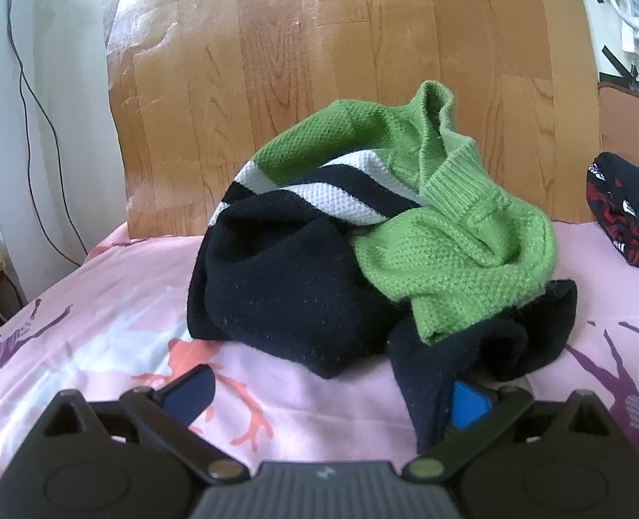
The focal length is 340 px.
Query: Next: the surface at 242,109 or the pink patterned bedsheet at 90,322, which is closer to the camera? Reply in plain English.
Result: Of the surface at 242,109 and the pink patterned bedsheet at 90,322, the shallower in depth is the pink patterned bedsheet at 90,322.
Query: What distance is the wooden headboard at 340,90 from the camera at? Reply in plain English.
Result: From the lens, the wooden headboard at 340,90 is about 436 millimetres away.
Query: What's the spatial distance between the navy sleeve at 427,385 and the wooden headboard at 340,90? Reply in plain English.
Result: The straight-line distance between the navy sleeve at 427,385 and the wooden headboard at 340,90 is 421 millimetres.
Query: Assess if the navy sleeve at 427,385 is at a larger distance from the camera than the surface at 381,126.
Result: no
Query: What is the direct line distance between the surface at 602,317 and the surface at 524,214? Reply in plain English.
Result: In the real scene, the surface at 602,317 and the surface at 524,214 are separated by 148 millimetres, point to point.
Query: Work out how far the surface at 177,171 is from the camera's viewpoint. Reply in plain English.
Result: The camera sees the surface at 177,171 at a depth of 490 millimetres.
